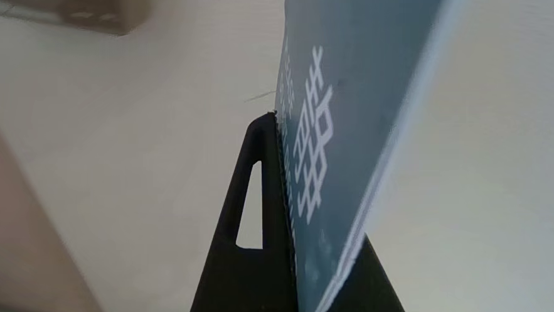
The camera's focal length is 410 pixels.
range to the spot at pixel 262,47 ... 0.19 m
range to the spot at pixel 73,168 ... 0.30 m
range to the spot at pixel 500,157 ... 0.22 m
range to the spot at pixel 469,78 ... 0.18 m
